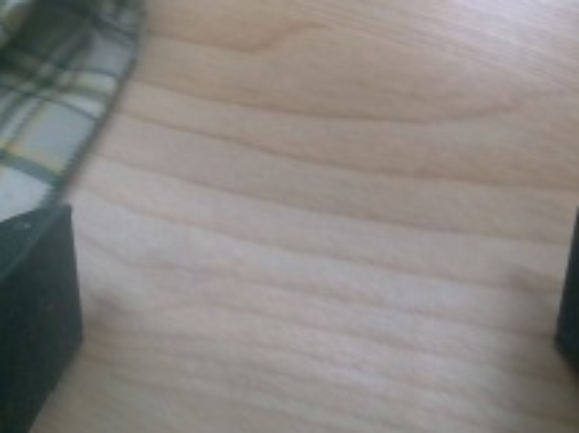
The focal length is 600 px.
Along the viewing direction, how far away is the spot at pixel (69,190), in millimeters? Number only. 113
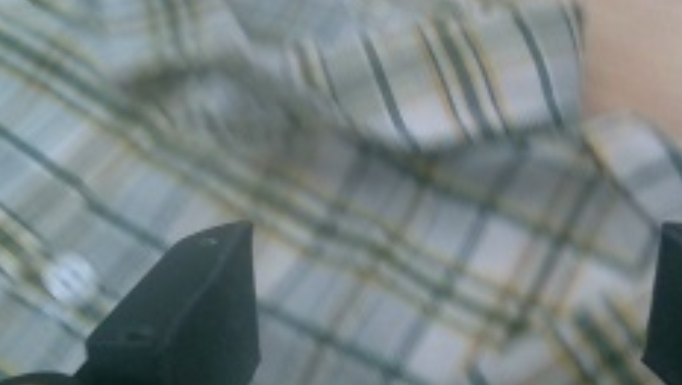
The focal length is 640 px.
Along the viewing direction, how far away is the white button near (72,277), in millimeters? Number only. 154
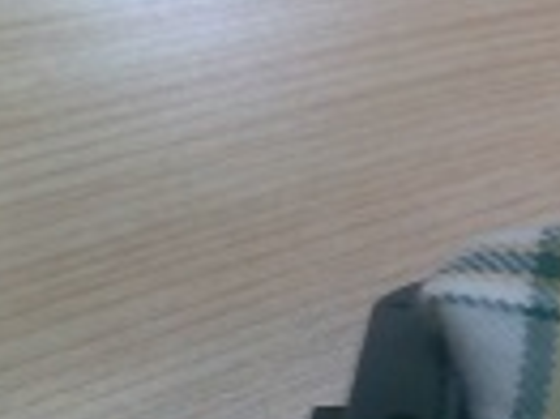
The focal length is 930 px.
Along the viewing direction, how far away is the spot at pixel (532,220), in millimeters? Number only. 128
